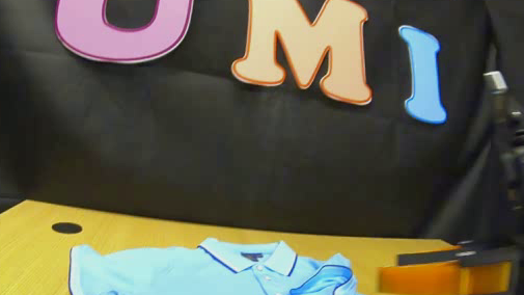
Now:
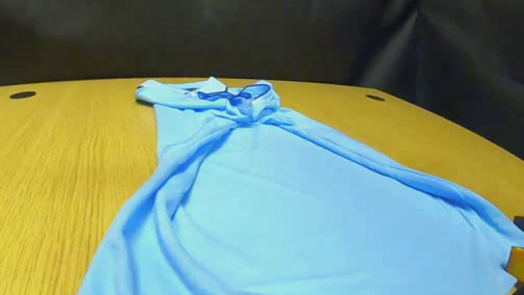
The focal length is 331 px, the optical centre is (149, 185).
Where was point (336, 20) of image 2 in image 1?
[414, 167]
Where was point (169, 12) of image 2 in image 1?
[244, 151]
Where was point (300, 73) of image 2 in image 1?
[368, 227]
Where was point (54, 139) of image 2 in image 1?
out of view
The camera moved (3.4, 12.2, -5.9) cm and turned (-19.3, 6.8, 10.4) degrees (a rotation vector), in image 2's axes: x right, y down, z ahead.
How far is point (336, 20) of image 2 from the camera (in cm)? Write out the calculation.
In image 1: (414, 167)
Lens distortion: too large to triangulate
Depth ≈ 66.8 cm
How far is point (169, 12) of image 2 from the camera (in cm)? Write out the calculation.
In image 1: (244, 151)
Lens distortion: too large to triangulate
Depth ≈ 62.9 cm
